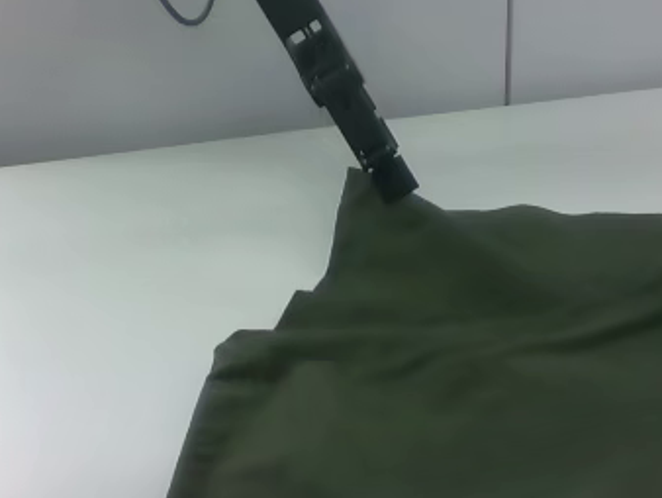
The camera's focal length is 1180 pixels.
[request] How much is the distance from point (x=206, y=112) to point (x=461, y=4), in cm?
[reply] Roughly 19.7 centimetres.
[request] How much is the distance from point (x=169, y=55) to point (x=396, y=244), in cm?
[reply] Roughly 27.2 centimetres.
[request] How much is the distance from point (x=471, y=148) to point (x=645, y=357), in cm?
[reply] Roughly 28.4 centimetres.
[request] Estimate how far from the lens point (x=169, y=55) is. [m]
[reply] Roughly 0.821 metres.
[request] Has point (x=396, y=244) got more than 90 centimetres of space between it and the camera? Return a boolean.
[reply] False
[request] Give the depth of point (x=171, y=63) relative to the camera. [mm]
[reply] Roughly 824 millimetres.
